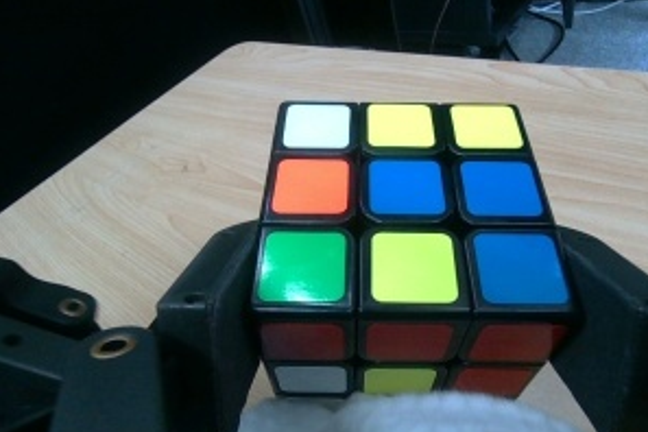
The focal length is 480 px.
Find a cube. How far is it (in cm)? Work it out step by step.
Location: (411, 188)
Edge pixels: (258, 249), (561, 249)
Apparent span = 561 - 258 = 303 px
Actual span ≈ 4.8 cm
Distance = focal length * actual span / apparent span = 480 * 4.8 / 303 = 7.6 cm
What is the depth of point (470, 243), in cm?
7.6
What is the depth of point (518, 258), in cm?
7.4
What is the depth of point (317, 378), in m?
0.090
